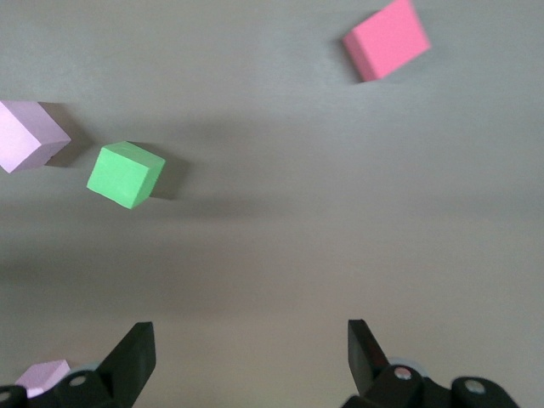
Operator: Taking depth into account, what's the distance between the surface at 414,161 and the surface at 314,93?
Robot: 16.3 cm
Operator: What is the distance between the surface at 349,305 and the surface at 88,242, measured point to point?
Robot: 40.9 cm
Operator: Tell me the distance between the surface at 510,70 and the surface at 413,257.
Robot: 27.2 cm
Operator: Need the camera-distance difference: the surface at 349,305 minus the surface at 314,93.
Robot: 9.5 cm
